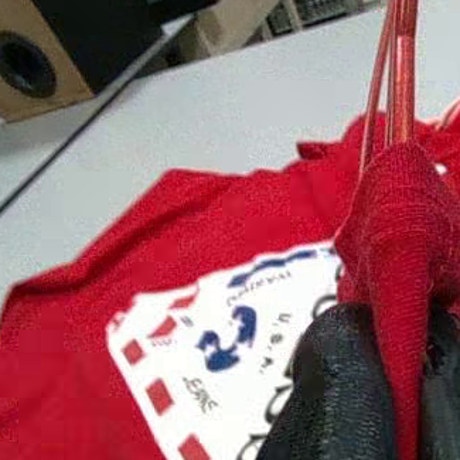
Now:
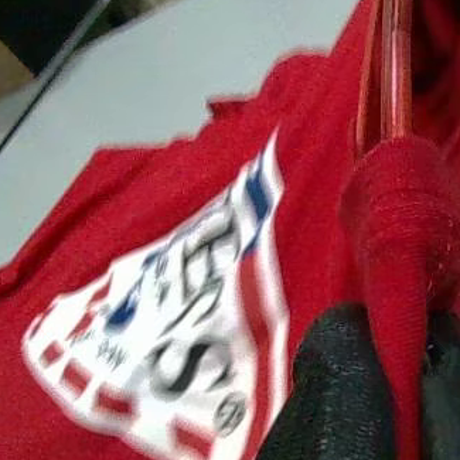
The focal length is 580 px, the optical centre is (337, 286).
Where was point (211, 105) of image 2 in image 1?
[300, 146]
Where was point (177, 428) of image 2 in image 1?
hidden
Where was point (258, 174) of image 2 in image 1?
hidden
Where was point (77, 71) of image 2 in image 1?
[139, 97]
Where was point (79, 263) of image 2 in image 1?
[160, 269]
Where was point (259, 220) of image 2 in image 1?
hidden
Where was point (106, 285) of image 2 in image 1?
[196, 290]
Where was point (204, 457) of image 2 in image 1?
hidden
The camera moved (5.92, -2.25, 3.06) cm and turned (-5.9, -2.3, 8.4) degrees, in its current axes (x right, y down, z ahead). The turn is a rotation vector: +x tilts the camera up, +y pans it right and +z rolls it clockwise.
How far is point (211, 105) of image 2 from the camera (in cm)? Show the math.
Same point in image 1: (300, 146)
Lens distortion: small
Without the rotation = (300, 146) rotated by (5.9, 2.3, -8.4) degrees = (297, 87)
Shift in x = 297 - 211 = 86 px
Pixels from centre = 297 - 337 = -40 px
Depth = (focal length * move right - pixels from centre * move ahead) / shift = (580 * 5.92 - (-40) * 3.06) / 86 = (3433.6 - (-122.4)) / 86 = 3556 / 86 = 41.3 cm
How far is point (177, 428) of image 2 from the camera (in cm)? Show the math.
Same point in image 1: hidden, so can't triangulate
Depth by eye ~ 25.0 cm
